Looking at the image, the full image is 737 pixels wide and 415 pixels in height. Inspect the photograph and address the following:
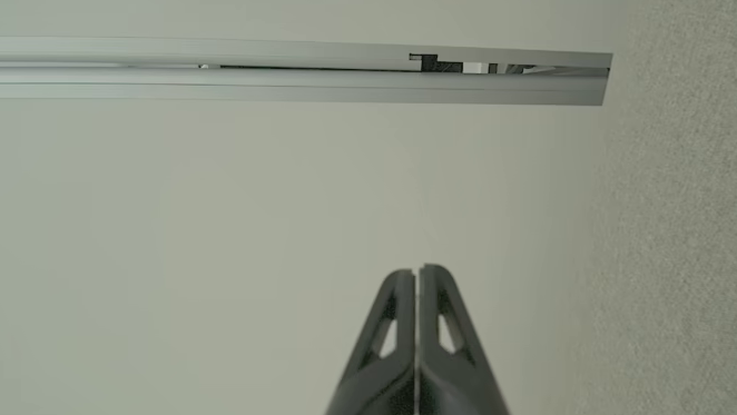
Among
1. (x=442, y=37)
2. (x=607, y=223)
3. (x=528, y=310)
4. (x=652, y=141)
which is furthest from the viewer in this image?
(x=528, y=310)

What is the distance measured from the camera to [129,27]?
0.697 metres

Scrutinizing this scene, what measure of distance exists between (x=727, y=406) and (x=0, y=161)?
0.875m

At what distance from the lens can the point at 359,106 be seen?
0.710 m

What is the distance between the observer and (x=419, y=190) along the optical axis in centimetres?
74.7

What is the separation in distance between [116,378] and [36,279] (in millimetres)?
205

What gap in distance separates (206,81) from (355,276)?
1.090ft

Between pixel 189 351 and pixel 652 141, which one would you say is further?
pixel 189 351

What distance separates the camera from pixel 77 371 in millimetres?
920

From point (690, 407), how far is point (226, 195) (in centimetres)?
65.3

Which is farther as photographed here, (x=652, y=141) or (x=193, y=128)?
(x=193, y=128)

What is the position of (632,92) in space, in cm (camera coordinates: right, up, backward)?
(16.1, 7.0, -32.3)

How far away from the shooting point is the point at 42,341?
0.899 m

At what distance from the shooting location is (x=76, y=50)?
714 millimetres

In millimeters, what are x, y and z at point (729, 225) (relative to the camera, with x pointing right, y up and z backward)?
(144, -7, -206)

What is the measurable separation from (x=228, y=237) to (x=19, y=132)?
0.300 metres

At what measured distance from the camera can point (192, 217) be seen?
0.792 m

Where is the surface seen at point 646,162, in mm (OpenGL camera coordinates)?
(153, 25, -290)

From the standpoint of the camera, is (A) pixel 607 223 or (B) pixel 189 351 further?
(B) pixel 189 351

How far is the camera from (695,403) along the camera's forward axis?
22.0 centimetres

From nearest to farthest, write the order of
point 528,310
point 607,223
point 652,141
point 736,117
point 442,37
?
1. point 736,117
2. point 652,141
3. point 607,223
4. point 442,37
5. point 528,310

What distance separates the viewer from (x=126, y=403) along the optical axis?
3.094 feet

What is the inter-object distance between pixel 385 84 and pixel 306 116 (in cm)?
11.1
